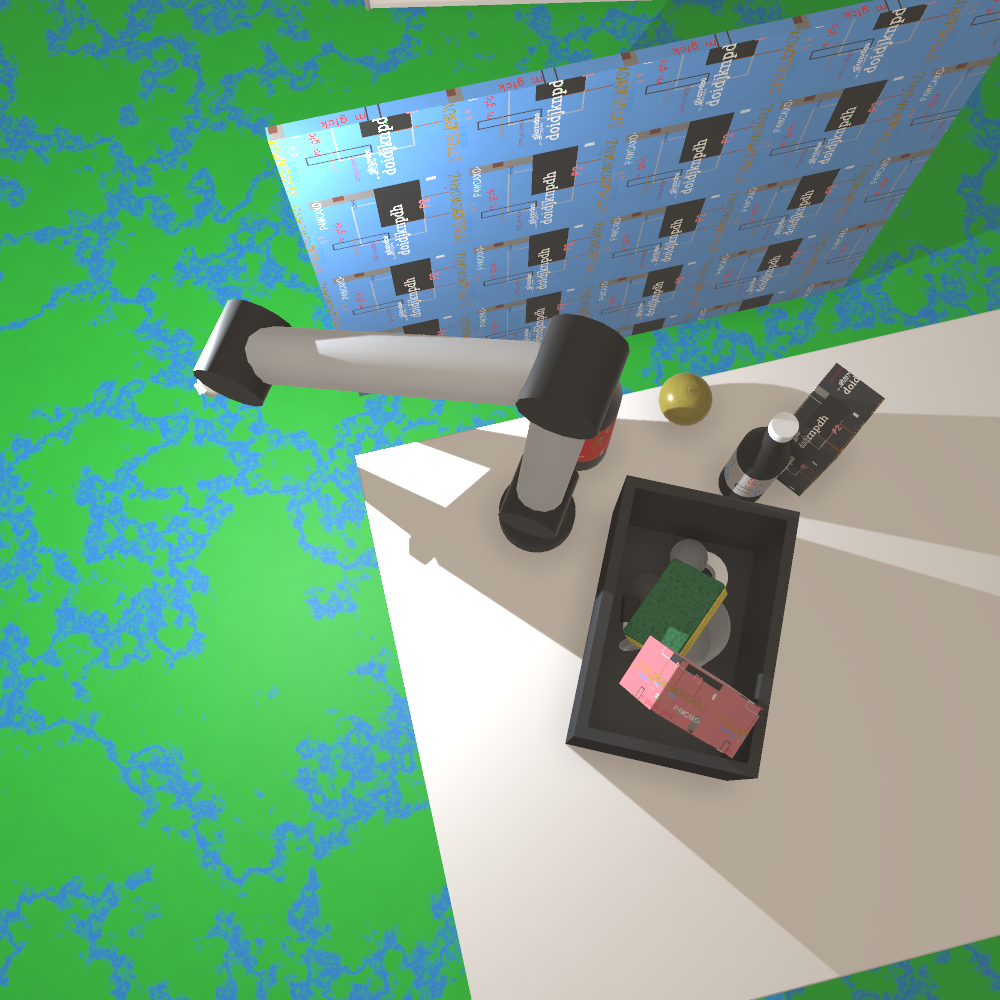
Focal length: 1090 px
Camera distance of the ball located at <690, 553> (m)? 1.33 m.
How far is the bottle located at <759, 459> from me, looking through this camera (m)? Approximately 1.27 m.
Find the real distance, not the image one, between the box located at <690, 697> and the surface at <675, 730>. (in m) Around 0.23 m, point to point.
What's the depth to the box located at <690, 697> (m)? Close to 1.13 m.
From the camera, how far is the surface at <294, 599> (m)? I'd say 2.07 m.
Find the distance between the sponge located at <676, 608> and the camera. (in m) I'd say 1.23 m.
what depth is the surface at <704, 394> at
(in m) Maybe 1.40 m.
